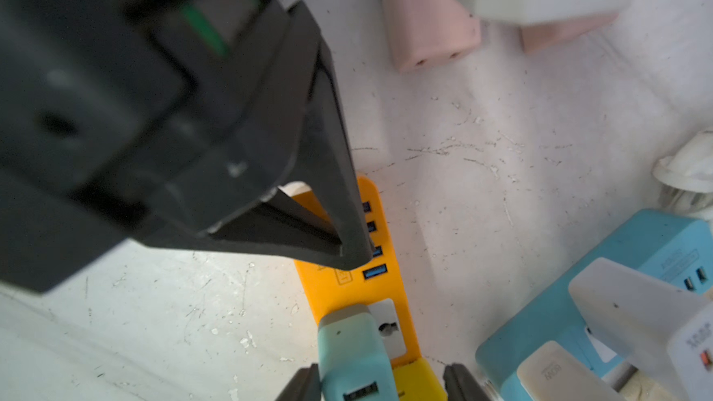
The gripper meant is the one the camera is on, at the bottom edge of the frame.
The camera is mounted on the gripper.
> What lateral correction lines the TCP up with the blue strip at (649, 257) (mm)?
Right by 162 mm
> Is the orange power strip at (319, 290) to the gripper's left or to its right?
Left
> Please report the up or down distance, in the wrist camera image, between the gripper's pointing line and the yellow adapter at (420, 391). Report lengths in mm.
Down by 37 mm
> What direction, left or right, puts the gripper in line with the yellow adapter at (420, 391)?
Right
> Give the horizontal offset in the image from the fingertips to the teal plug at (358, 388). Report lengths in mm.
Left by 8 mm
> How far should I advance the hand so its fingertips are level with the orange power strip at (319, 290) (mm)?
45 mm
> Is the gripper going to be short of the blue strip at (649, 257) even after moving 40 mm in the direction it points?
Yes
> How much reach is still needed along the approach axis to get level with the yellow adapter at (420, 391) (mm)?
21 mm
